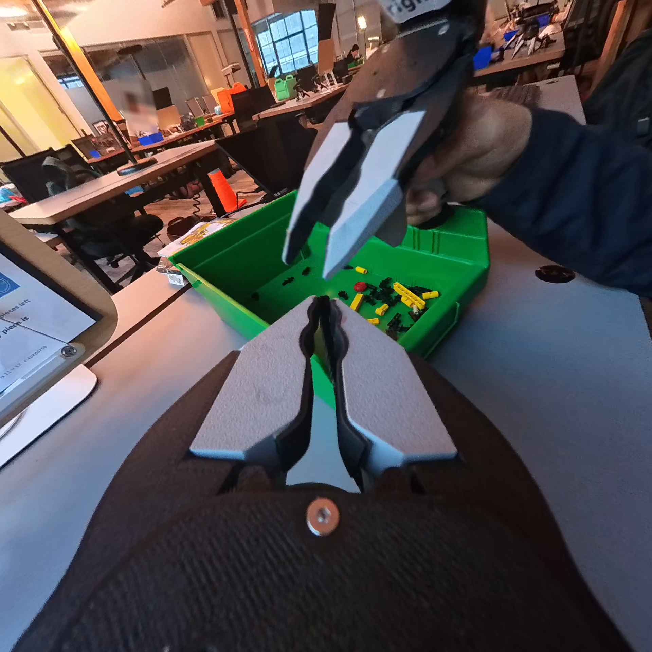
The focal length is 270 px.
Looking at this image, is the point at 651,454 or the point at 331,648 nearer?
the point at 331,648

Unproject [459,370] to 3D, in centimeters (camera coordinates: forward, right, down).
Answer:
(25.0, 12.2, 4.1)

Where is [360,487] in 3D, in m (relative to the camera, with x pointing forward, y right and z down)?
(0.197, 0.025, 0.116)

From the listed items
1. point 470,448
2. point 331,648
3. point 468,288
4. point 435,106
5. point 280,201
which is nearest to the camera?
point 331,648

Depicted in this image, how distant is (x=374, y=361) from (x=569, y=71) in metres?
2.893

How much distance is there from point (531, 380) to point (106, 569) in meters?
0.277

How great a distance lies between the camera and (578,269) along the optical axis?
0.264 m

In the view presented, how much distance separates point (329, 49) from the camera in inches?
104.46

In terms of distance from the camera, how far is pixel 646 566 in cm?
14.2

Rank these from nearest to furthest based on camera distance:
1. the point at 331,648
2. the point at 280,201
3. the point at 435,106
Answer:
the point at 331,648 < the point at 435,106 < the point at 280,201

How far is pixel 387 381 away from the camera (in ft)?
0.275

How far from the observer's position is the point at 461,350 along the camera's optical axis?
264 mm

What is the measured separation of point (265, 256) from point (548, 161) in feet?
1.104

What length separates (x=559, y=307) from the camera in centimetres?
27.6

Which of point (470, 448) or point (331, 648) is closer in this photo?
point (331, 648)

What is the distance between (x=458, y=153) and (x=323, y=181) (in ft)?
0.321

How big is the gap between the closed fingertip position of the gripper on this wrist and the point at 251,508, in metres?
0.114

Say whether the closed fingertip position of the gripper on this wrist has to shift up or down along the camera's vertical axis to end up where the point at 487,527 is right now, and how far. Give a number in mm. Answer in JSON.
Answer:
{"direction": "down", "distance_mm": 52}

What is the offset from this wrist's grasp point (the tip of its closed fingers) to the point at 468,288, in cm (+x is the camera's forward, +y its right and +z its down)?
(9.9, 13.1, -1.9)

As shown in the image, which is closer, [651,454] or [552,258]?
[651,454]

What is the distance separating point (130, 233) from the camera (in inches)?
75.82

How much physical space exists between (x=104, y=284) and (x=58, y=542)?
1.886m

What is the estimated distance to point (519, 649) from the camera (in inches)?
1.45

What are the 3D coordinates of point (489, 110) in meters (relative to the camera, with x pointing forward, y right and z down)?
(0.188, 0.113, -0.148)

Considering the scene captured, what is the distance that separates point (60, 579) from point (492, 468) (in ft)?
1.017

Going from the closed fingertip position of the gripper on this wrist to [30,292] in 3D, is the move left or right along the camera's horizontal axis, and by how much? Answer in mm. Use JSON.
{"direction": "left", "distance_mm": 309}

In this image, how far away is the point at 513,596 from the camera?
4.1 cm
